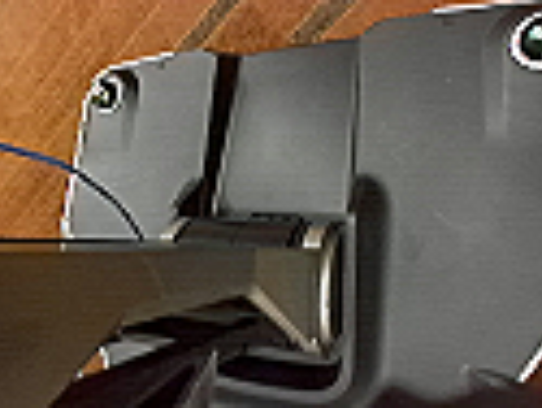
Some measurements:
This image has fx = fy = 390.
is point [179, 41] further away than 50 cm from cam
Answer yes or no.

yes

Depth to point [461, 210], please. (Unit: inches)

~14.7 in

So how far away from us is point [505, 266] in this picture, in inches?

~14.0 in

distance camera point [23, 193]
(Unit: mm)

~1018 mm

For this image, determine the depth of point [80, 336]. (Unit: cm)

~15.4 cm

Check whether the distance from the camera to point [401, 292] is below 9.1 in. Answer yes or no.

no

